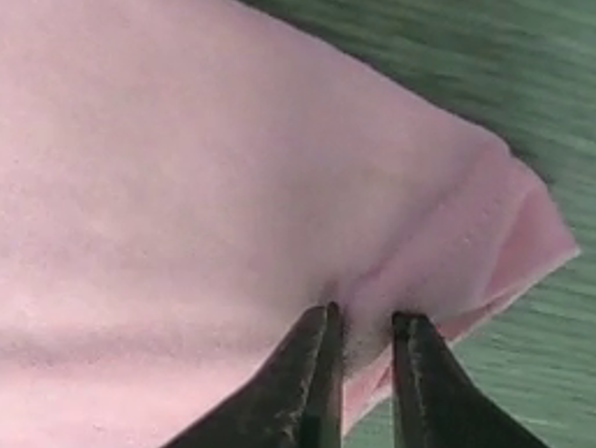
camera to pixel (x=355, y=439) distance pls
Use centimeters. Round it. ~17 cm
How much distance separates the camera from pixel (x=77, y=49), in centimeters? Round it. ~13 cm
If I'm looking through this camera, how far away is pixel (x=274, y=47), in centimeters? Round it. ~13 cm
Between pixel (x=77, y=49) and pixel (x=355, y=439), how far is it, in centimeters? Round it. ~9 cm
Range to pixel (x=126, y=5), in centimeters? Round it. ~12 cm
